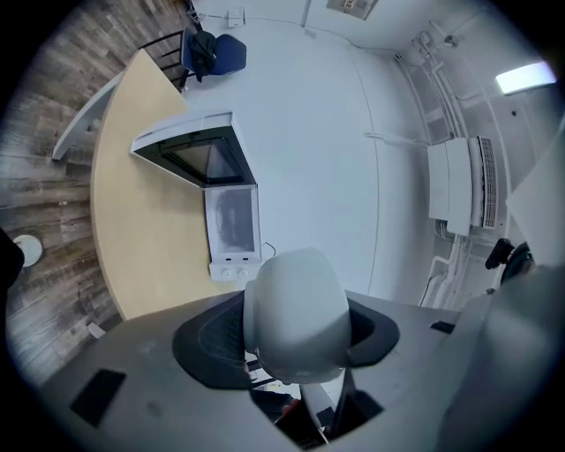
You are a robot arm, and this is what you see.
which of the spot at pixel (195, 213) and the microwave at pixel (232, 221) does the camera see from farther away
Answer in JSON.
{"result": "microwave at pixel (232, 221)"}
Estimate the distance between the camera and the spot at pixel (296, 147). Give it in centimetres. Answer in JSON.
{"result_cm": 99.3}
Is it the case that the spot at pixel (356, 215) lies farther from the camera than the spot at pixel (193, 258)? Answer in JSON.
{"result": true}
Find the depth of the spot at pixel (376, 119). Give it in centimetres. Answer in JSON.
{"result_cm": 102.1}
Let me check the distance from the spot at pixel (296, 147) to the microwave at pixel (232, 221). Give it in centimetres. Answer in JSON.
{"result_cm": 82.6}
